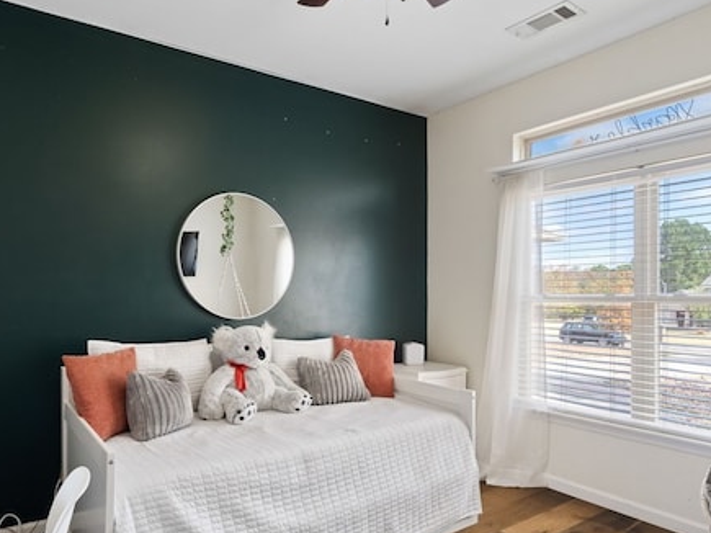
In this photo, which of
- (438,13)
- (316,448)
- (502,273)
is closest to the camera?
(316,448)

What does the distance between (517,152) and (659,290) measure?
1274 millimetres

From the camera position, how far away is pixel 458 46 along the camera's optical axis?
3.03 meters

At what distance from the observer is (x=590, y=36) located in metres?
2.98

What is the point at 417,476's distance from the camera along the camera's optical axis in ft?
8.06

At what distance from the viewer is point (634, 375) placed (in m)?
2.91

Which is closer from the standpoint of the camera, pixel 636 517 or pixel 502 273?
pixel 636 517

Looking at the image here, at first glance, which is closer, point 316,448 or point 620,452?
point 316,448

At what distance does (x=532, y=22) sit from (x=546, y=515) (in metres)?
2.70

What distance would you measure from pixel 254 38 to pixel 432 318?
7.86 ft

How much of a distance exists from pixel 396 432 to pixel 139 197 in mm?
1918

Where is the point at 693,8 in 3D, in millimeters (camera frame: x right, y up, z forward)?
(1692, 1285, 2722)

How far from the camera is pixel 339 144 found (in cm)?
369

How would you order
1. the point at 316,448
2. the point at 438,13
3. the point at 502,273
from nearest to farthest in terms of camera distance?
the point at 316,448
the point at 438,13
the point at 502,273

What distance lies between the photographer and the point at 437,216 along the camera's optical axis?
4.07 m

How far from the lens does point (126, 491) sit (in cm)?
163

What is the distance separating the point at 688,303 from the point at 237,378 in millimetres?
2423

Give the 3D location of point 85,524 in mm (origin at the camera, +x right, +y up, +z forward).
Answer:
(-1041, -993, 1795)

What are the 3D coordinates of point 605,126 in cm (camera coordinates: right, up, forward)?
(149, 83, 317)

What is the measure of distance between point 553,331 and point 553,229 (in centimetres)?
65

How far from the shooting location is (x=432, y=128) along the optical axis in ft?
13.6

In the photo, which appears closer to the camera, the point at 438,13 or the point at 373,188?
the point at 438,13

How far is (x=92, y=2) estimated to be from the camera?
249 cm
